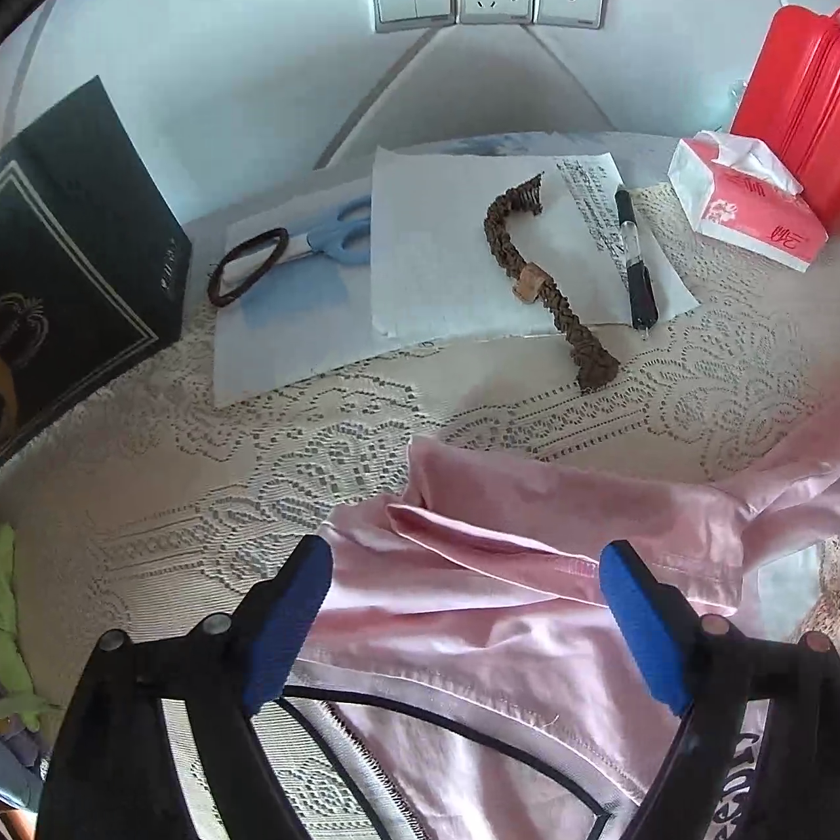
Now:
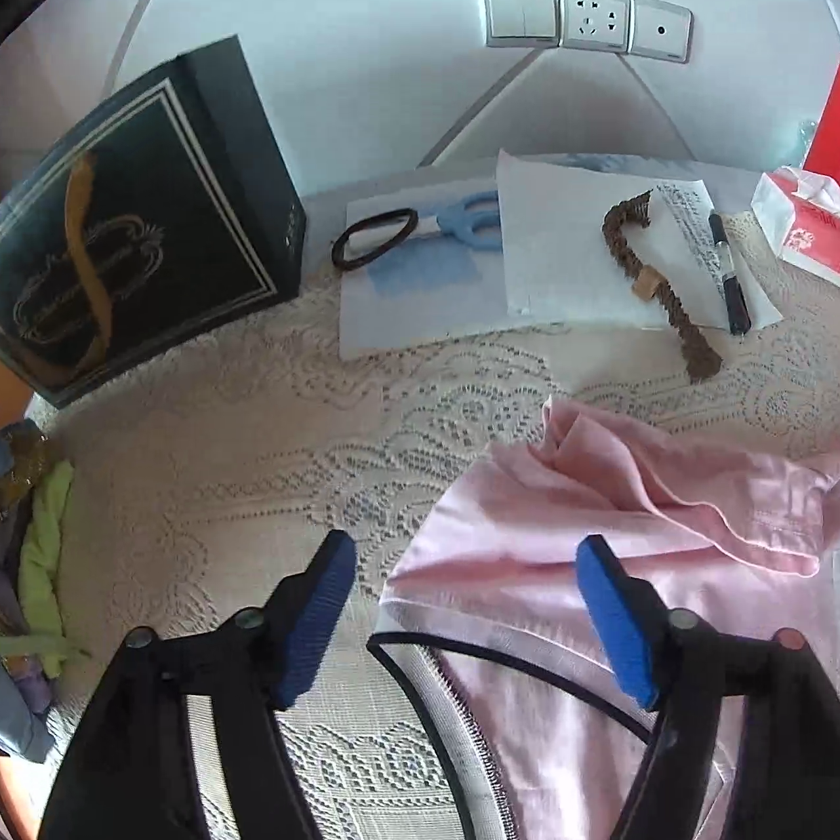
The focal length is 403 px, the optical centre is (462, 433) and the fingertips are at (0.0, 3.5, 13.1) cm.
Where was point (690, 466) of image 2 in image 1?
[567, 505]
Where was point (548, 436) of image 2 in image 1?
[411, 478]
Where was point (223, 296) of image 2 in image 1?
[111, 349]
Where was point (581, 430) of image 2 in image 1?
[441, 472]
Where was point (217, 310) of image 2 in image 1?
[109, 363]
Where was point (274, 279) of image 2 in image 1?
[153, 327]
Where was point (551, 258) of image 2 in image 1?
[423, 267]
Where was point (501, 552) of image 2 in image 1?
[366, 607]
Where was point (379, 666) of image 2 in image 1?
[282, 710]
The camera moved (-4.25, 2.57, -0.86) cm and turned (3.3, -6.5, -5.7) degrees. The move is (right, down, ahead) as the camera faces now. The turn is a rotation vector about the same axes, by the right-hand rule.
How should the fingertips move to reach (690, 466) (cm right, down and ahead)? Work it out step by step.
In image 1: (567, 505)
Lens distortion: too large to triangulate
Depth: about 15.6 cm
Right of the camera: about 10.0 cm
Down from the camera: about 1.5 cm
From the fingertips = (right, down, depth) - fingertips = (10.0, 1.5, 15.6) - (0.0, 3.5, 13.1) = (10.0, -2.0, 2.5) cm
Between the fingers? no
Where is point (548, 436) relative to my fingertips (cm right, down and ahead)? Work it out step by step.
In image 1: (411, 478)
Lens distortion: small
Corrected for the turn = (411, 478) rotated by (-3.3, 6.5, 5.7) degrees = (451, 498)
Shift in x = 451 - 548 = -97 px
Pixels from centre = 451 - 462 = -11 px
Depth = (focal length * move right - pixels from centre * move ahead) / shift = (403 * (-4.25) - (-11) * (-0.86)) / (-97) = (-1712.75 - 9.46) / (-97) = -1722.21 / (-97) = 17.8 cm
Right of the camera = (x - centre x) * depth / focal length = (548 - 462) * 17.8 / 403 = 3.8 cm
Down from the camera = (y - centre y) * depth / focal length = (436 - 433) * 17.8 / 403 = 0.1 cm
From the fingertips = (right, down, depth) - fingertips = (3.8, 0.1, 17.8) - (0.0, 3.5, 13.1) = (3.8, -3.4, 4.7) cm
Between the fingers? no
